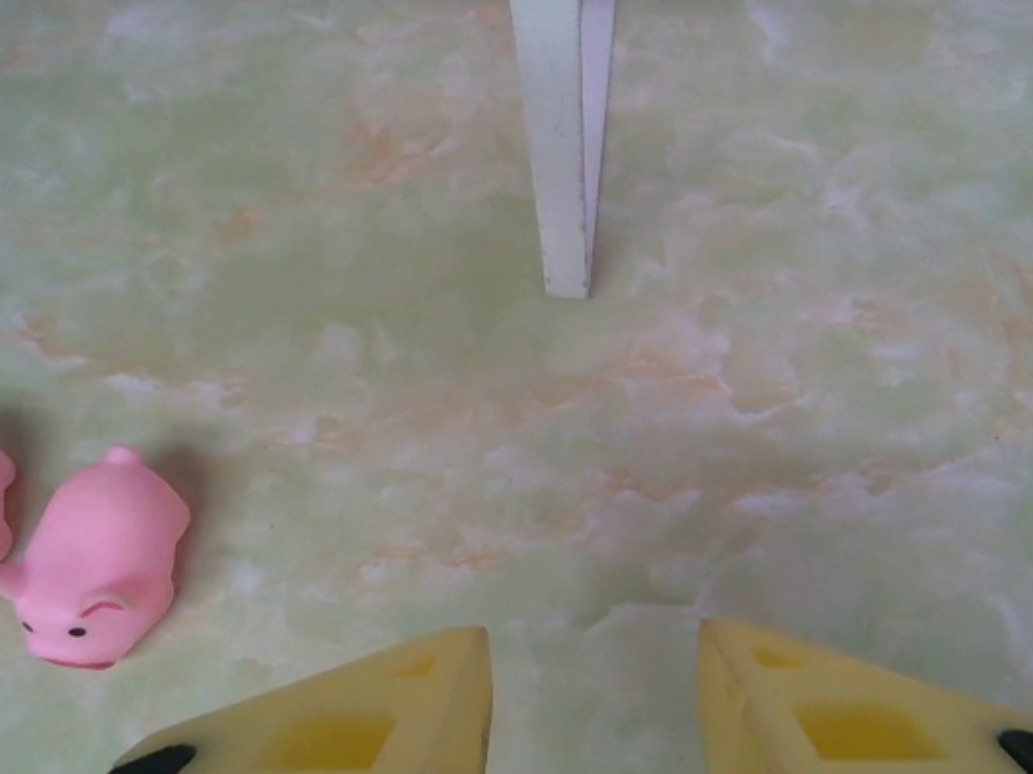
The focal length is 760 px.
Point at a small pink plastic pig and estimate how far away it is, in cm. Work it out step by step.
Pixel: (88, 585)
Endpoints: (45, 514), (155, 621)
Apparent span = sqrt((155 - 45)^2 + (621 - 514)^2) = 153 px
True span ≈ 3.5 cm
Depth = focal length * true span / apparent span = 760 * 3.5 / 153 = 17.4 cm
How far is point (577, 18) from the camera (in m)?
0.13
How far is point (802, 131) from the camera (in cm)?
24.9
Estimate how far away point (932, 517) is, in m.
0.19
